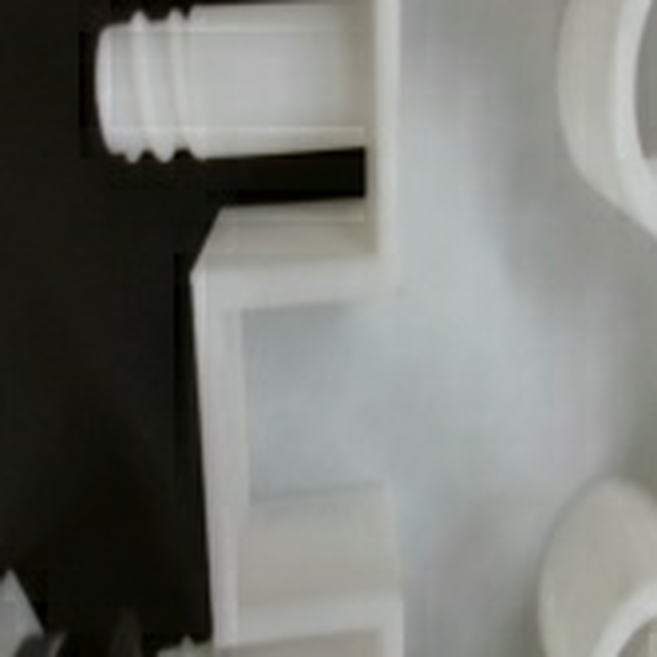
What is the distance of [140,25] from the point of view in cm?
10.7

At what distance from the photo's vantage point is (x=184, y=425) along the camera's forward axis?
0.451 ft

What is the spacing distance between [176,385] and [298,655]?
0.041 m

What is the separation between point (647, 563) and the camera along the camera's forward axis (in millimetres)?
121

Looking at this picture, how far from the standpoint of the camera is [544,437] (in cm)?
13.7

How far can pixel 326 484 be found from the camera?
139 millimetres

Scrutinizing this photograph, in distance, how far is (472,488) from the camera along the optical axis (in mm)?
139

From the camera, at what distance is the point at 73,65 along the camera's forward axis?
0.411 ft

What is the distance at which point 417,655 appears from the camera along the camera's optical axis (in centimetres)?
14.6

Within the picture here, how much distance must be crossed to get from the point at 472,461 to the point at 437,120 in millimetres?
43

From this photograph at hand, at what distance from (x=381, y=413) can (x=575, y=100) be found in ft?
0.175

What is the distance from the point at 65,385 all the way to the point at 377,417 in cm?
6.6

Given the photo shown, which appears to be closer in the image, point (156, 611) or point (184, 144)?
point (184, 144)

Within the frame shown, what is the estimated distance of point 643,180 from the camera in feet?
0.336

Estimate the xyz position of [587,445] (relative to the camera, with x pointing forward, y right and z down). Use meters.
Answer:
(0.137, 0.058, 0.015)

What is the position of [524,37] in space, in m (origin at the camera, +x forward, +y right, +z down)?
(0.123, 0.039, -0.033)

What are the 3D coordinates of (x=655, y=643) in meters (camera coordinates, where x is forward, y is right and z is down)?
(0.140, 0.075, 0.041)

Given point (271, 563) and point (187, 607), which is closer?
point (271, 563)

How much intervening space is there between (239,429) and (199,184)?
29 mm

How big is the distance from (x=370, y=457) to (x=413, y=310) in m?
0.021

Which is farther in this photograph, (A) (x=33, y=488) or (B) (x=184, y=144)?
(A) (x=33, y=488)
